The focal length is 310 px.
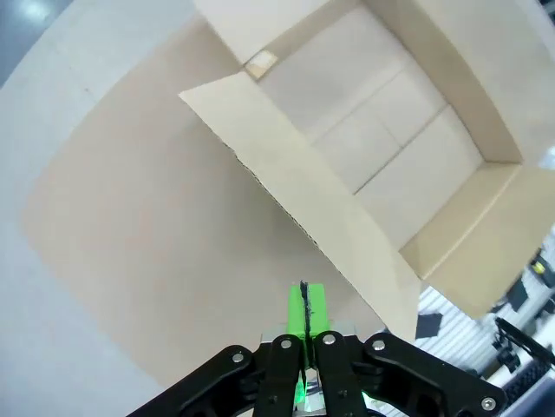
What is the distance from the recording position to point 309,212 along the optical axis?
27.8 centimetres

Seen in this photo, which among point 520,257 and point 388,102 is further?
point 388,102

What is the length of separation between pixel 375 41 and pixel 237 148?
0.341 meters

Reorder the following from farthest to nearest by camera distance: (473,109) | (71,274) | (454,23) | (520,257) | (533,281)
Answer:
1. (533,281)
2. (71,274)
3. (473,109)
4. (454,23)
5. (520,257)

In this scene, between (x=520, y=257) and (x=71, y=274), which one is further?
(x=71, y=274)

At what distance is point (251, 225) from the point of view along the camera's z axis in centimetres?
46.7

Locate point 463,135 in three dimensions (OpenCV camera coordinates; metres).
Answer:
(0.323, -0.131, 0.461)

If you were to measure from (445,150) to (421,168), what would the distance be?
56 millimetres

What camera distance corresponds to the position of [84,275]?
469 mm

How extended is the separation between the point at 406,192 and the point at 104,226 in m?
0.486

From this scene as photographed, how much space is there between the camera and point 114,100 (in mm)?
424

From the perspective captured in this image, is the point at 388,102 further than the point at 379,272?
Yes

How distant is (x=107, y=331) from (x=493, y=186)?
693 mm

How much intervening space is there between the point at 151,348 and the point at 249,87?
0.459m

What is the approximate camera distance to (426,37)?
0.371 metres

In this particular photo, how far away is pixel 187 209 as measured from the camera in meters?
0.458

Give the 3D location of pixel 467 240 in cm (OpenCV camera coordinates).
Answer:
(26.0, 3.8, 36.7)

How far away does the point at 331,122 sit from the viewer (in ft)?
1.471

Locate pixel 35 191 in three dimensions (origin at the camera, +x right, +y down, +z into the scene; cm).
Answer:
(-42.0, -3.6, 43.9)

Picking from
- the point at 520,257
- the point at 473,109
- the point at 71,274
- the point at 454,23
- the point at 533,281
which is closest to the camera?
the point at 520,257

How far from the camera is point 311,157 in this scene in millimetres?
339

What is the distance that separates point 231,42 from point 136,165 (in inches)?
9.55

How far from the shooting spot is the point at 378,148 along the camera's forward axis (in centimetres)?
45.7
